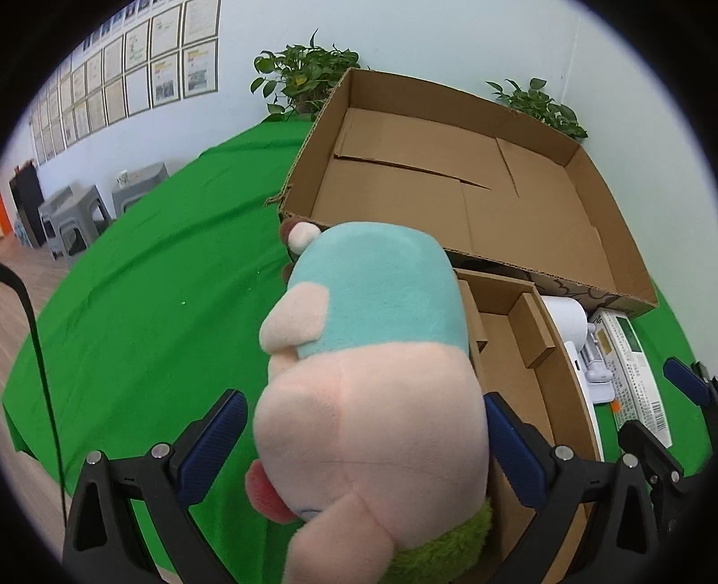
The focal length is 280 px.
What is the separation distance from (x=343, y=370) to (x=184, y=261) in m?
0.26

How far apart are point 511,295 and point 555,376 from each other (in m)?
0.07

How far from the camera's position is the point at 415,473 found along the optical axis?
0.07 metres

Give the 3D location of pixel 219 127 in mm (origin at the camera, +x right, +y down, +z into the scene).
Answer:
(-757, -972, 1077)

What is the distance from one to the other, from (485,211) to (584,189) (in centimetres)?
28.7

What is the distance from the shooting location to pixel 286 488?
82 millimetres

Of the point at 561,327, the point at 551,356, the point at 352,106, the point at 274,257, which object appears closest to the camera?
the point at 551,356

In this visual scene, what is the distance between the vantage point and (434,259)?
0.12 metres

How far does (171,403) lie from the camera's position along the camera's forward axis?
0.514ft

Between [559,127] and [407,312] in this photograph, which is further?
[559,127]

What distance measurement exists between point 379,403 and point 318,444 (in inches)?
0.92

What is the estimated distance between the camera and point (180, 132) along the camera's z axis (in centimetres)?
107.2

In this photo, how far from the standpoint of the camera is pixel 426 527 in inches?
2.84

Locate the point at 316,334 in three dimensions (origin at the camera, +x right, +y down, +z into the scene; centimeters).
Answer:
(-1.7, 0.9, 10.2)

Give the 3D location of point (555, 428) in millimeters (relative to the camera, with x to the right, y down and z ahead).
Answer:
(123, 75, 131)

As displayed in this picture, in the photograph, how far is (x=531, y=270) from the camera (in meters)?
0.18

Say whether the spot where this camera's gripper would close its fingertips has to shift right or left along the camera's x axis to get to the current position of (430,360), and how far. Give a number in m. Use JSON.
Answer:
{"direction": "right", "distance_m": 0.024}

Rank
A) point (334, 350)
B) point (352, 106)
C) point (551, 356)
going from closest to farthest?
point (334, 350), point (551, 356), point (352, 106)

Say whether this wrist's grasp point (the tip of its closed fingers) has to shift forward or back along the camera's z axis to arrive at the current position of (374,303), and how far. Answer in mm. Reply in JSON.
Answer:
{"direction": "back", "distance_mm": 24}

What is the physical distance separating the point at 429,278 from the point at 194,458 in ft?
0.36

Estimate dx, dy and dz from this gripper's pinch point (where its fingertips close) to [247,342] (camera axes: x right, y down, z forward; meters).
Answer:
(-0.088, -0.010, 0.067)

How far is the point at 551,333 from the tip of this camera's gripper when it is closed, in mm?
131

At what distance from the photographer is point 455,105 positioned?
0.34m

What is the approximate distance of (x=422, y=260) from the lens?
11.7cm

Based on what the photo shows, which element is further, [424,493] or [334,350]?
[334,350]

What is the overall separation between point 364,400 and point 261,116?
1470 mm

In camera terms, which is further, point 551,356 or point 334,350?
point 551,356
